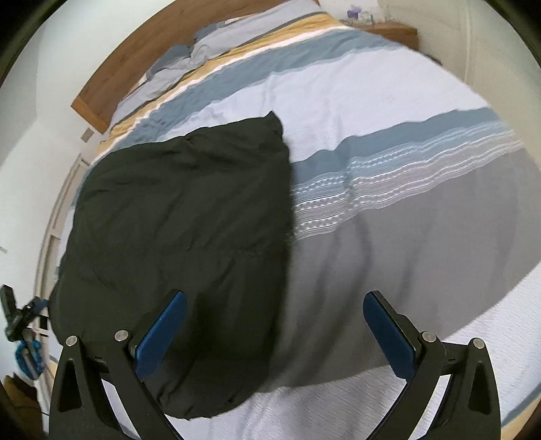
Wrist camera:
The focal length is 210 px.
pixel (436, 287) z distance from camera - 0.13 m
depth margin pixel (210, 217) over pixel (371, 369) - 0.05 m
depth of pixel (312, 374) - 0.14 m
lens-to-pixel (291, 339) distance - 0.16 m
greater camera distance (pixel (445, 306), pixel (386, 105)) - pixel (386, 105)
